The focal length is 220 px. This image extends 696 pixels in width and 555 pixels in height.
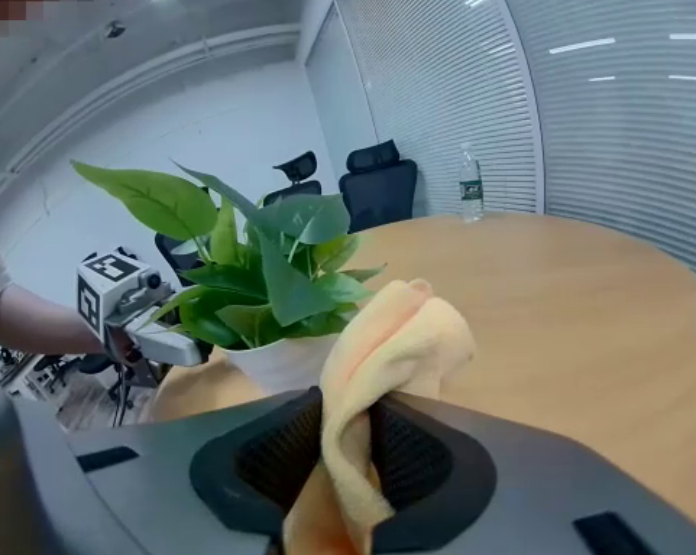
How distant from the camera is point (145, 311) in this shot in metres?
0.187

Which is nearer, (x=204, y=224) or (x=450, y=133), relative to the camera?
(x=204, y=224)

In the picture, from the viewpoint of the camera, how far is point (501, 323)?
22.5cm

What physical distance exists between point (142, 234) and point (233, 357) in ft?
9.977

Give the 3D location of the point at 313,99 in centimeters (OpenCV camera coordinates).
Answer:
(-40.8, -214.0, 218.2)

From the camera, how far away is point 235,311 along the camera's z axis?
14.2cm

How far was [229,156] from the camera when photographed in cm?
215.6

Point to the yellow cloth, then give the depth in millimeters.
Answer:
(379, 357), 96 millimeters

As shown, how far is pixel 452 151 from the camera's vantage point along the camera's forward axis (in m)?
0.936

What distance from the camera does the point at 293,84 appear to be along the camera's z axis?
6.833ft

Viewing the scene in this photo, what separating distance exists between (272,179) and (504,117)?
236.1cm

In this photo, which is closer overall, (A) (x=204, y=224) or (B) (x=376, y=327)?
(B) (x=376, y=327)

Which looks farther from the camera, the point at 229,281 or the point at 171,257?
the point at 171,257

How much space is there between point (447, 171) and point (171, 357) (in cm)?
125.6

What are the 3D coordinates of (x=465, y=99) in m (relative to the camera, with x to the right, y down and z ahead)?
(0.509, -0.776, 0.730)

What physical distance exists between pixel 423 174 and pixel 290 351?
1333mm

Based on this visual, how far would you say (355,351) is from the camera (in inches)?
3.96

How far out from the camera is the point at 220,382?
0.802 ft
